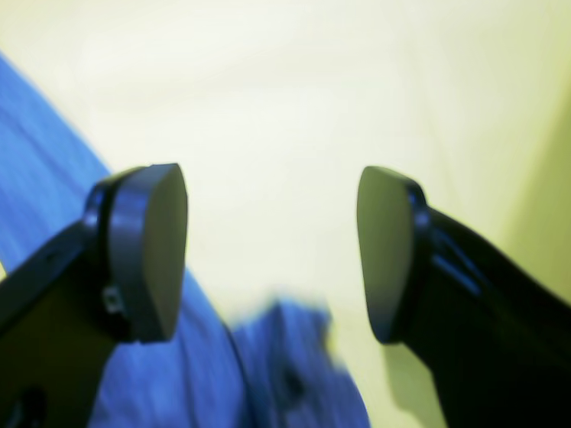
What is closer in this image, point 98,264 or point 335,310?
point 98,264

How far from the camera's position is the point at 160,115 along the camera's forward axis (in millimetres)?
286

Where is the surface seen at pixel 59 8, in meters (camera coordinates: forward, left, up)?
(0.329, 0.176, 0.160)

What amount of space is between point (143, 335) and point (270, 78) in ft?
0.74

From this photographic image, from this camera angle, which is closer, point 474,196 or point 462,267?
point 462,267

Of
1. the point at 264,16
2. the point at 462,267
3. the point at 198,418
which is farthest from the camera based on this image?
the point at 264,16

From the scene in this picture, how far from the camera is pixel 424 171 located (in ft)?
0.80

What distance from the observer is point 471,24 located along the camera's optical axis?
10.52 inches

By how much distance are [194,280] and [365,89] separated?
159 millimetres

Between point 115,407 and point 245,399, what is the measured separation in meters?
0.07

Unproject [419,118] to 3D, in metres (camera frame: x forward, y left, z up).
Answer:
(0.254, -0.081, 0.058)

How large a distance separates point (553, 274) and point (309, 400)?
0.14m

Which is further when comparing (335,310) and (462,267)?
(335,310)

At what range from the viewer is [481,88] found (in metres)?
0.25

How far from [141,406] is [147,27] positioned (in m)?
0.26

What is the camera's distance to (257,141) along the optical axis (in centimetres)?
26.8

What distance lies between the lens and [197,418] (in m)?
0.21

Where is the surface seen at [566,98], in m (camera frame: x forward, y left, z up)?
(0.240, -0.163, 0.067)

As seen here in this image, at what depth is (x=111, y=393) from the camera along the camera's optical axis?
0.22m

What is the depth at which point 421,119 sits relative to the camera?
0.833 ft

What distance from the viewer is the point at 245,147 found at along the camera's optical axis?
268 mm

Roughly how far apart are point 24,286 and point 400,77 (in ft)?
0.81

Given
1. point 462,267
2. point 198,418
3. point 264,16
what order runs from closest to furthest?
1. point 462,267
2. point 198,418
3. point 264,16
